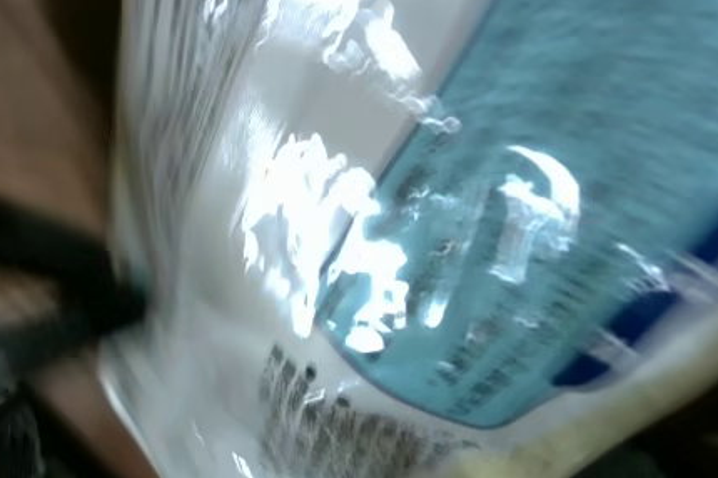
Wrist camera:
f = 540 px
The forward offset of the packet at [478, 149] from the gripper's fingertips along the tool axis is 0.014 m.
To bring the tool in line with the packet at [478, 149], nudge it right.
